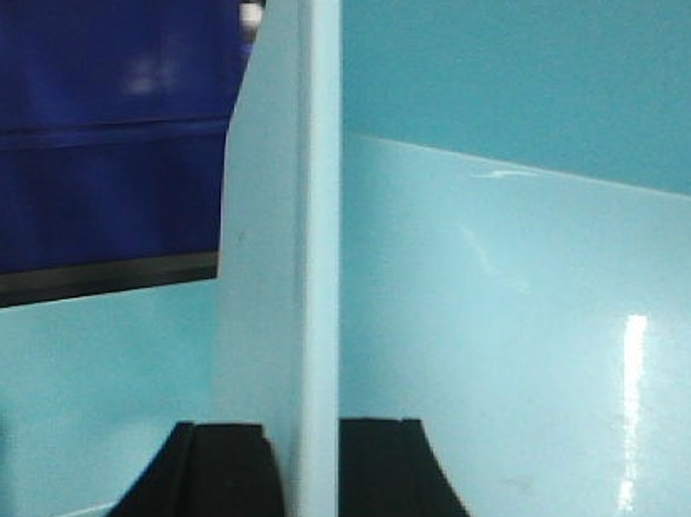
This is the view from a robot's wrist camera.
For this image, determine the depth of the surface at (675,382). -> 240 mm.
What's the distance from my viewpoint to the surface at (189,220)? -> 858 mm.
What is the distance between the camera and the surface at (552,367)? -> 227 mm.
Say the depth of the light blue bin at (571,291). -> 239 mm.
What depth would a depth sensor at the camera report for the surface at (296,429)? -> 103 mm.
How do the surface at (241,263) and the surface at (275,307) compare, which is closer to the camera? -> The surface at (275,307).
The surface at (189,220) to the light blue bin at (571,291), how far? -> 662 mm.
